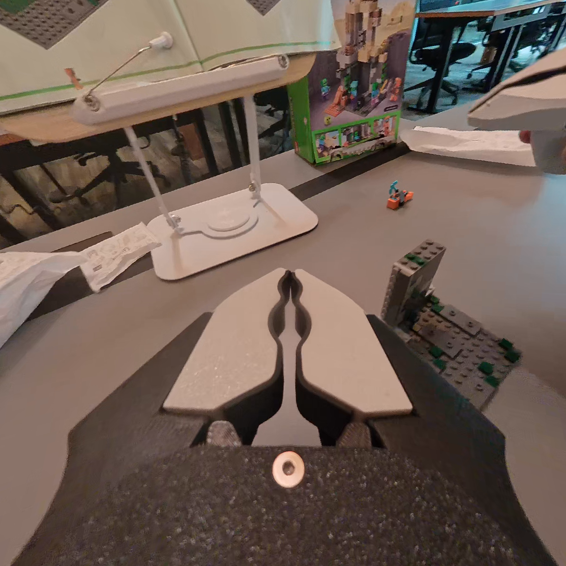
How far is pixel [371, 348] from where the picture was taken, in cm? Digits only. 8.0
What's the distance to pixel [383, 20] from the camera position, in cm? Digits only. 40.2
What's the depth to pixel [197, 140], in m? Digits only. 2.357
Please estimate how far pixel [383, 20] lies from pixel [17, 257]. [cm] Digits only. 62.3
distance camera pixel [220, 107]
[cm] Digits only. 176.8
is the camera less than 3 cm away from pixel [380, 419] nope
